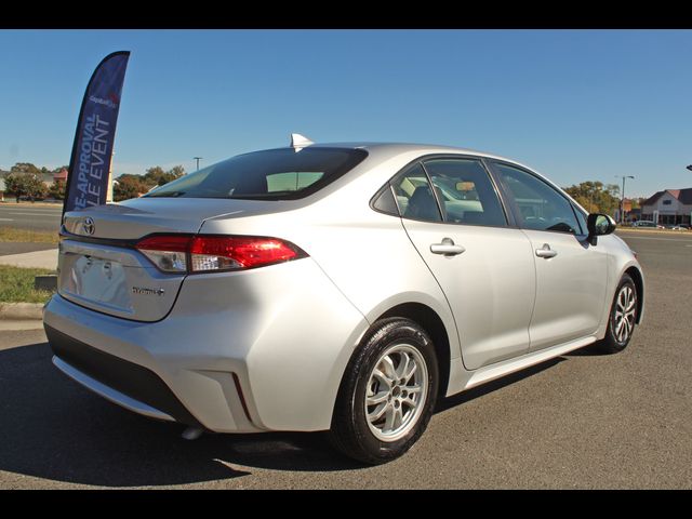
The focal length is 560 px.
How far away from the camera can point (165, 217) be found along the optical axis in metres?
2.41

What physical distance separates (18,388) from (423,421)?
265cm

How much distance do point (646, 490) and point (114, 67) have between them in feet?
25.5

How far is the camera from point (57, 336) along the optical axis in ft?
9.17

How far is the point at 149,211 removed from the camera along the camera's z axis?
2.57 metres

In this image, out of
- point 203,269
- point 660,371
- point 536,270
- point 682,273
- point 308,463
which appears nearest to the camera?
point 203,269

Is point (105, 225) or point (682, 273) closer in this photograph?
point (105, 225)

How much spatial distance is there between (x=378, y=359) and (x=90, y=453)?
1502 mm

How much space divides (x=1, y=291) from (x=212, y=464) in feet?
15.6

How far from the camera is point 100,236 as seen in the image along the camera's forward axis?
260cm

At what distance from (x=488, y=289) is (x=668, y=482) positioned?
1229 millimetres

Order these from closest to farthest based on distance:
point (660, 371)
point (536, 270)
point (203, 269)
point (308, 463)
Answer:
point (203, 269) < point (308, 463) < point (536, 270) < point (660, 371)

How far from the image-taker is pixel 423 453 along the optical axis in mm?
2840

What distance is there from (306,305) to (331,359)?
0.26 metres

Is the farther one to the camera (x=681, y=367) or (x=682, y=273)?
(x=682, y=273)

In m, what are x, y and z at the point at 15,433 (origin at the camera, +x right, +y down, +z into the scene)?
(-1.76, 0.92, 2.98)

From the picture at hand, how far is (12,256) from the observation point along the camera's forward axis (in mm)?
10156

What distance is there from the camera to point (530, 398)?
3.68m

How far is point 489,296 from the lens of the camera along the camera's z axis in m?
3.12

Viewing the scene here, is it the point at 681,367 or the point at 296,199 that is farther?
the point at 681,367

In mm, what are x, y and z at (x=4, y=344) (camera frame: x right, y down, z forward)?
(-2844, 708, 4668)

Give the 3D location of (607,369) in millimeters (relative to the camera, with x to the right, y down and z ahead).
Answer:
(2039, 857, 4371)

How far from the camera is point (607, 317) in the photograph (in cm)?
441
